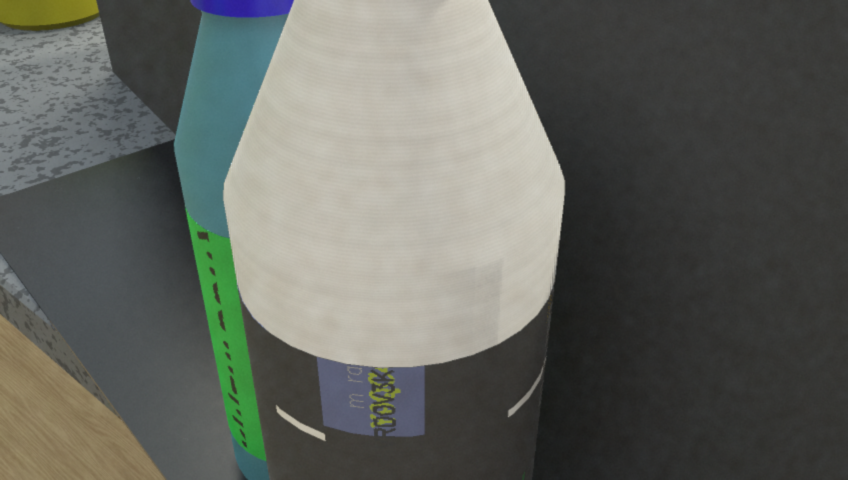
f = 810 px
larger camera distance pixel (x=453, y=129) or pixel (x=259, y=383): pixel (x=259, y=383)
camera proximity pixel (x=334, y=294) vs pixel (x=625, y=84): pixel (x=334, y=294)
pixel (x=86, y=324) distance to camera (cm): 30.8
